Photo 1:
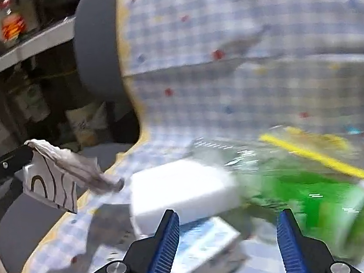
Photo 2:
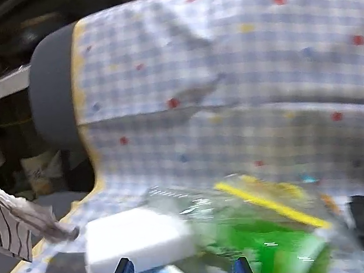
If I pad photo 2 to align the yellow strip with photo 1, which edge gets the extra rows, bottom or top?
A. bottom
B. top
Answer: A
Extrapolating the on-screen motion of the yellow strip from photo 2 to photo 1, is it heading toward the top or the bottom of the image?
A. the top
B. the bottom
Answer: A
